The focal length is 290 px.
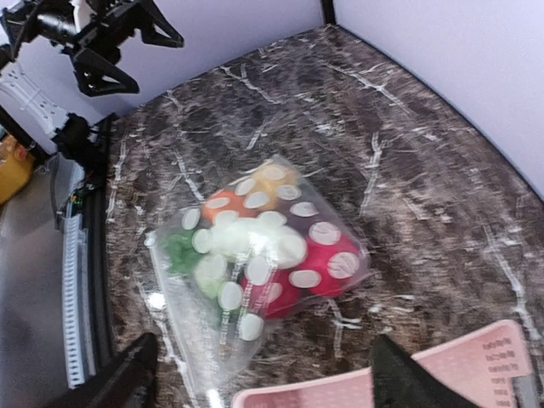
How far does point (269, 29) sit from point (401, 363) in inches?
33.83

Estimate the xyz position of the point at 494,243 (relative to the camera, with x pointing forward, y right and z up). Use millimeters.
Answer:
(315, 320, -54)

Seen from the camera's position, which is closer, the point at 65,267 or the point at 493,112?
the point at 493,112

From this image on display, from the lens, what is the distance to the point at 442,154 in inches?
16.21

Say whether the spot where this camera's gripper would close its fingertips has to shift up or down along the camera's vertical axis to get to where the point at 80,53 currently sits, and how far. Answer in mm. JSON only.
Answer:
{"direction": "up", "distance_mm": 209}

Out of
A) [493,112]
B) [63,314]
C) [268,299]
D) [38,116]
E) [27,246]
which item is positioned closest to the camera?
[268,299]

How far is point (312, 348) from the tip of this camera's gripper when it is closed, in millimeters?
267

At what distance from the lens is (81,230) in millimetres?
539

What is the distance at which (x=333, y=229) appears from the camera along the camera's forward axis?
12.39 inches

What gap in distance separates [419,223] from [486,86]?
282mm

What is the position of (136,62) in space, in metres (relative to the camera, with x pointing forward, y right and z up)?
(0.671, -0.344, 0.383)

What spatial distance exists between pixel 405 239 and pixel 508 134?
279mm

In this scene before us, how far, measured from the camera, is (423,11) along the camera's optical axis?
416mm

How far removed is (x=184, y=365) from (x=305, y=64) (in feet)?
2.154

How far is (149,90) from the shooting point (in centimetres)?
74.4

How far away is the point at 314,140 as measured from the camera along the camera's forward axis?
1.622ft

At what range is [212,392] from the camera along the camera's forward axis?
1.048ft

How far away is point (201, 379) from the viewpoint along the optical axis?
0.332 meters

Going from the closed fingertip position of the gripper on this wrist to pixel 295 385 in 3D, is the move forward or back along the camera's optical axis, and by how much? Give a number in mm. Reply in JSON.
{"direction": "forward", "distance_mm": 140}

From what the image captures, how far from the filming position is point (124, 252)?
47.7cm

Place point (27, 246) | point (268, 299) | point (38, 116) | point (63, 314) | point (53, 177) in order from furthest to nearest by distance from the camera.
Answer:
point (53, 177), point (27, 246), point (38, 116), point (63, 314), point (268, 299)

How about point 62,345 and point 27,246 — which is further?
point 27,246

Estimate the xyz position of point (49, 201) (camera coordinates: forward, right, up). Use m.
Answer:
(0.637, -0.575, 0.008)

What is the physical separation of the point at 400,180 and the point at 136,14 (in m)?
0.431

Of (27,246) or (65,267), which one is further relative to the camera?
(27,246)

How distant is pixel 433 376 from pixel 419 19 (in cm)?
62.0

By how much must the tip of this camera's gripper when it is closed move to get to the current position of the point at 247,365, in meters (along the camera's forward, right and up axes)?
(0.236, -0.021, -0.152)
